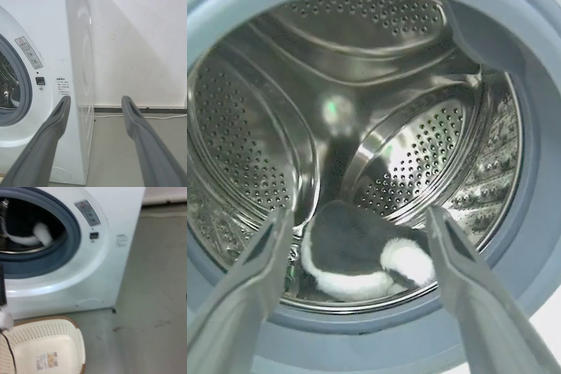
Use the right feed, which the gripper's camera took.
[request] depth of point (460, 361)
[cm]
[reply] 29.7 centimetres
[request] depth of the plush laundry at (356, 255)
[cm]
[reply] 43.6 centimetres
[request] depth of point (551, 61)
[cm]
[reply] 19.5 centimetres
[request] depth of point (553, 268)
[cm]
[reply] 26.2 centimetres
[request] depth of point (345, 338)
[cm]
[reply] 32.6 centimetres
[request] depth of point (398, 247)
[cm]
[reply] 42.4 centimetres
